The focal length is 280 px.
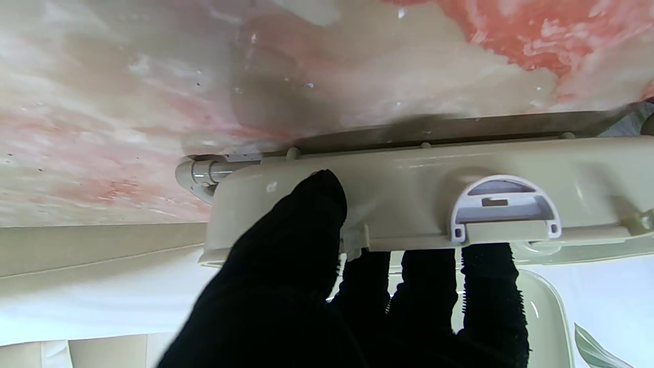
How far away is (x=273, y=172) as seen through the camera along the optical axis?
0.138 meters

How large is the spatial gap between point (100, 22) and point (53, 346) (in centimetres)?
41.3

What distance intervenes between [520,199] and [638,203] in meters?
0.052

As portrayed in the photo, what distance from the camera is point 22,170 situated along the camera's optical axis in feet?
0.621

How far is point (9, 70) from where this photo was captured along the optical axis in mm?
107

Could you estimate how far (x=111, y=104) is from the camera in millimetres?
127

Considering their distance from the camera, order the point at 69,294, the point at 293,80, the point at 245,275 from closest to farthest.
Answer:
1. the point at 245,275
2. the point at 293,80
3. the point at 69,294

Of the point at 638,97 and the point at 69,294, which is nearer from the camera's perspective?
the point at 638,97

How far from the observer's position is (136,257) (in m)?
0.339

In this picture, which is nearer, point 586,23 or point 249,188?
point 586,23

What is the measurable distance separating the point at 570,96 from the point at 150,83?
0.193 meters

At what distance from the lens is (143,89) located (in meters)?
0.119

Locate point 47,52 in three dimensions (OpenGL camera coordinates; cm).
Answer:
(-10.3, 5.0, -10.0)

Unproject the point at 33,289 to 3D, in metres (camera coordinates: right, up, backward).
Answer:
(-0.343, -0.116, -0.316)

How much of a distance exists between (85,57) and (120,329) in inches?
13.81

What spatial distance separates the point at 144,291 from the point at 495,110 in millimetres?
401

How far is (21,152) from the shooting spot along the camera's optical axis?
165 millimetres

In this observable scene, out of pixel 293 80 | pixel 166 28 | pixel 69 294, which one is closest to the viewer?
pixel 166 28

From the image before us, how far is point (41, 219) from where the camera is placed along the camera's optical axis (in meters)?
0.303

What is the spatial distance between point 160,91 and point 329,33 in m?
0.079

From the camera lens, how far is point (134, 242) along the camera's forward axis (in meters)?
0.341

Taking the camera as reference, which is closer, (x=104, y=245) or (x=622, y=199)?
(x=622, y=199)

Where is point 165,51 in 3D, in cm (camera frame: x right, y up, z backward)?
(-6.1, 5.1, -10.3)
